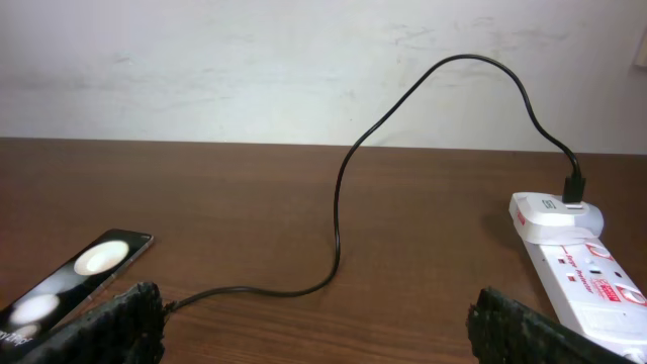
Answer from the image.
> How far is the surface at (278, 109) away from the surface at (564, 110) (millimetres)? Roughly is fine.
491mm.
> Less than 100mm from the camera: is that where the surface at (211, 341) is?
No.
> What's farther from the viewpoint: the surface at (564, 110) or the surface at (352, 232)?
The surface at (564, 110).
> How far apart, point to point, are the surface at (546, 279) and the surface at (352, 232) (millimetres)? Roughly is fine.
200mm.
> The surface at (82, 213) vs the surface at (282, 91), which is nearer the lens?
The surface at (82, 213).
